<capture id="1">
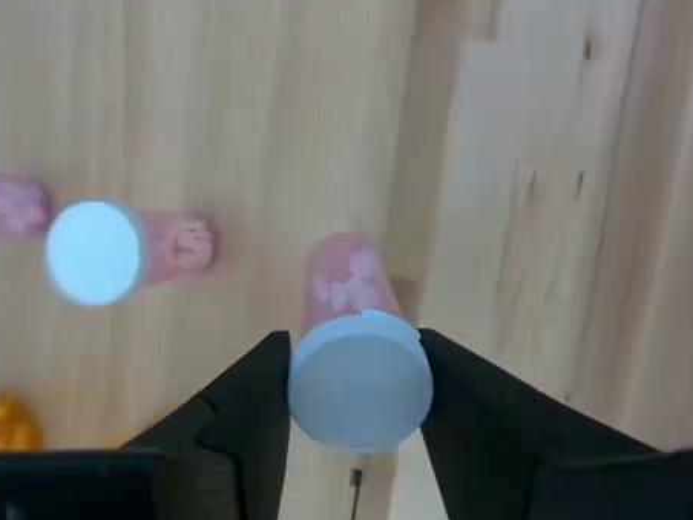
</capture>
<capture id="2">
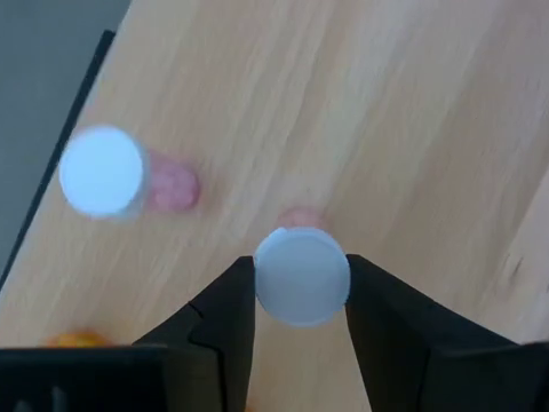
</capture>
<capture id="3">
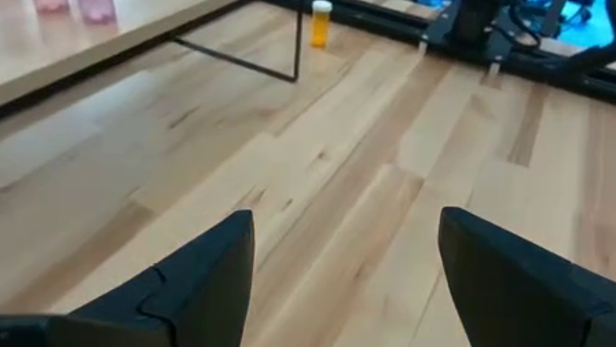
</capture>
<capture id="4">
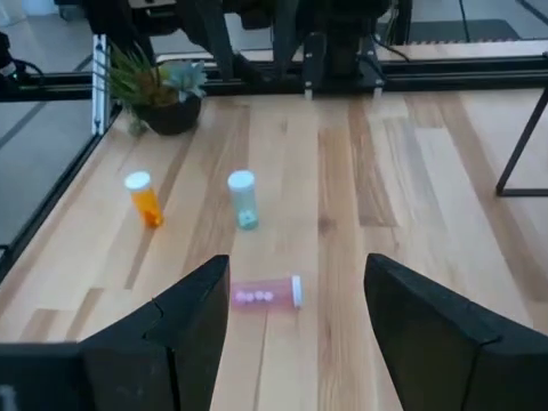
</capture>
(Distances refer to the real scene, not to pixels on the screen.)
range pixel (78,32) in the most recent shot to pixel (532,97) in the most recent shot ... 363.2 centimeters
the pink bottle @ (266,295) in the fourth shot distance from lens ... 33.6 centimeters
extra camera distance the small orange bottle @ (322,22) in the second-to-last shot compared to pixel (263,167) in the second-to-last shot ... 19.0 centimeters
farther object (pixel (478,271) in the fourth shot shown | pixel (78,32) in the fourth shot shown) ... Pixel (78,32) in the fourth shot shown
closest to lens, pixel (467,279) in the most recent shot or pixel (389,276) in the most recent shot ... Pixel (389,276) in the most recent shot
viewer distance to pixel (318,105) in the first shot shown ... 17.3 centimeters
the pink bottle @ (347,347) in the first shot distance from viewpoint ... 8.5 centimeters
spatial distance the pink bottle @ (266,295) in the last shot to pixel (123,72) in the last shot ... 34.1 centimeters
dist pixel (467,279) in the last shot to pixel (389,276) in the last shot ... 29.8 centimeters
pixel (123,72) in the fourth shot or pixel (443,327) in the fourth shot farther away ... Pixel (123,72) in the fourth shot
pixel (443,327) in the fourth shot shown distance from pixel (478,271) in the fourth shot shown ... 32.3 centimeters
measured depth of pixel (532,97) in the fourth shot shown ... 55.3 centimeters
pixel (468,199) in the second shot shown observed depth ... 15.3 centimeters
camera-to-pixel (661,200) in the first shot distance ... 30.4 centimeters
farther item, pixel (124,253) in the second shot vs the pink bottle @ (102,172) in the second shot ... Pixel (124,253) in the second shot
